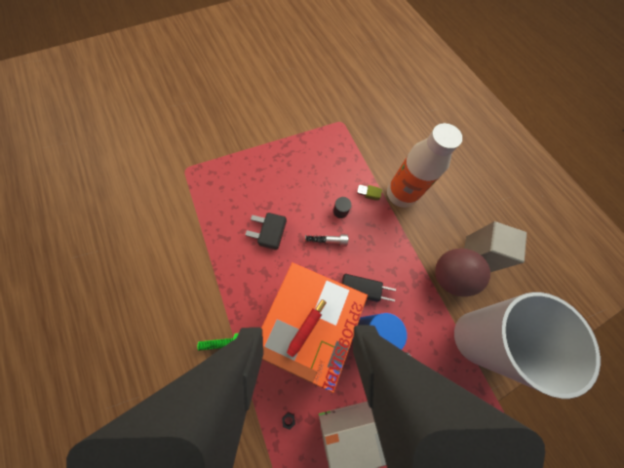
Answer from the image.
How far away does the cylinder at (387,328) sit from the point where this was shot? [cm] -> 23.1 cm, roughly.
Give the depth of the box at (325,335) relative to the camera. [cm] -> Roughly 22.4 cm.
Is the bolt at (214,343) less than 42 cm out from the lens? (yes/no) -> Yes
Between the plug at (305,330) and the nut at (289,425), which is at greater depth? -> The nut sits farther back.
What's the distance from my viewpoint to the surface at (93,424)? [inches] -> The camera is 10.6 in from the surface at (93,424).
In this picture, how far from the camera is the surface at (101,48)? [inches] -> 17.4 in or so.
